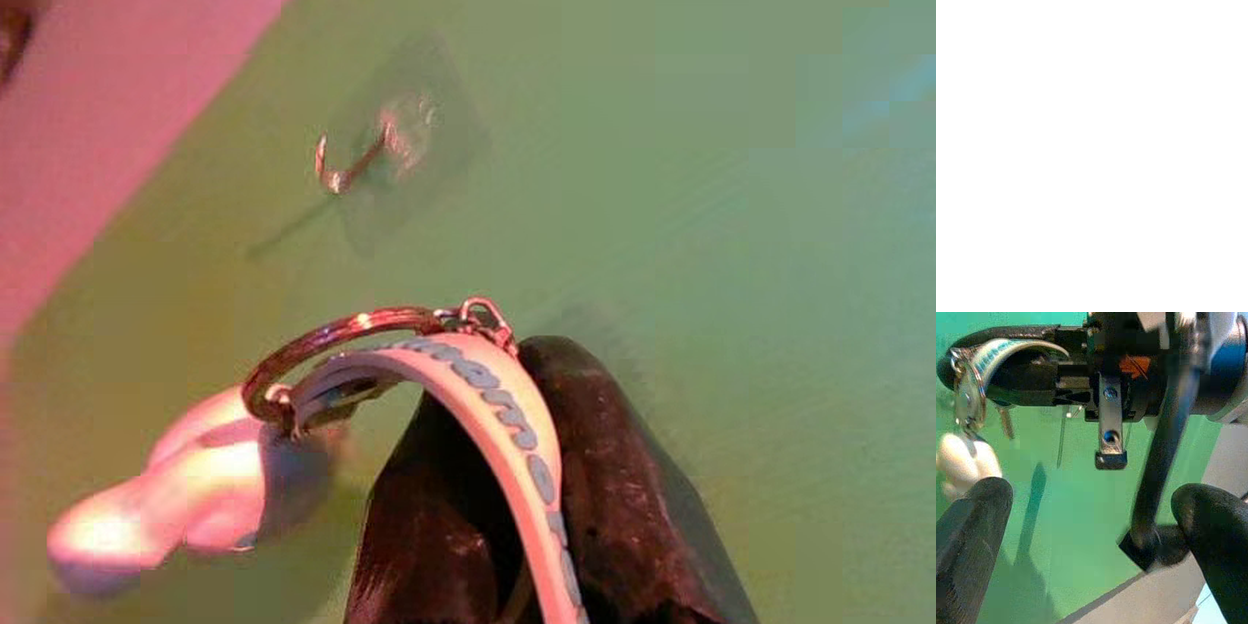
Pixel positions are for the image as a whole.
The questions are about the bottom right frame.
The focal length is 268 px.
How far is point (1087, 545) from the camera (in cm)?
36.6
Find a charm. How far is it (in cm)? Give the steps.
Pixel: (964, 461)
Opposite edges: (940, 471), (991, 446)
Size in the image = √((991 - 940)² + (471 - 446)²) = 57 px
True size ≈ 2.8 cm
Distance = focal length × true size / size in the image = 268 × 2.8 / 57 = 13.2 cm
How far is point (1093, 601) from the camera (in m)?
0.47
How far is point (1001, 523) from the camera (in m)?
0.09
